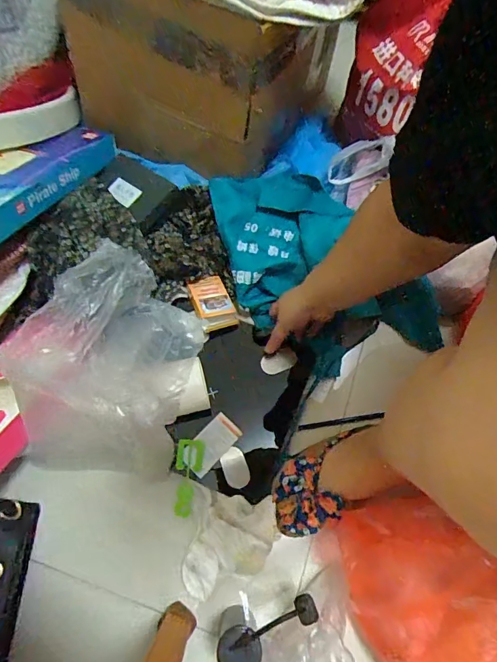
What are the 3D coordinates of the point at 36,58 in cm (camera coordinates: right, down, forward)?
(-36.2, -46.4, 71.4)

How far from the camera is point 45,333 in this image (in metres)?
0.552

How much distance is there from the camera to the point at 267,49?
544mm

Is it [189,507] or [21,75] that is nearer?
[189,507]

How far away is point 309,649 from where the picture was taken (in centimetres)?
43.4

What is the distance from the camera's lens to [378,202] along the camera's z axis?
1.516 ft

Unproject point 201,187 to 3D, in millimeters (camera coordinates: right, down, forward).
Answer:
(-78, -237, 692)

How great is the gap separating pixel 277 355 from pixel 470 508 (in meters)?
0.444

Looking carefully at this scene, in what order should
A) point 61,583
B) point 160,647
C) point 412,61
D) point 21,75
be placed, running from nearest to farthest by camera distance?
point 160,647
point 61,583
point 412,61
point 21,75

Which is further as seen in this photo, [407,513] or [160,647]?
[407,513]

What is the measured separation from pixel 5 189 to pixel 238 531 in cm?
57.0

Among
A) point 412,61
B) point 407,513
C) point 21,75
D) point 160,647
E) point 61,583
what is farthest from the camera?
point 21,75

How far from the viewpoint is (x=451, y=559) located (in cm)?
45.3

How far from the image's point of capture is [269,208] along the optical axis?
692mm

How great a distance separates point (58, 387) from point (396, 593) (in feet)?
1.500

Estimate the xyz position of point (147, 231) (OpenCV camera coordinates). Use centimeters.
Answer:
(-16.9, -16.7, 70.4)

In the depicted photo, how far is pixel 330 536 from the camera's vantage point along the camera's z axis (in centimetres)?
60.8

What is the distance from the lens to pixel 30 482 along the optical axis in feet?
1.954

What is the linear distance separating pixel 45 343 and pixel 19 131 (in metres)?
0.364

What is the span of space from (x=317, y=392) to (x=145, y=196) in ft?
1.425

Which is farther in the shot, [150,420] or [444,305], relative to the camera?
[444,305]

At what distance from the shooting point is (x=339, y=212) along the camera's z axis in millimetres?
670

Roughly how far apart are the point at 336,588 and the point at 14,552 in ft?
1.379
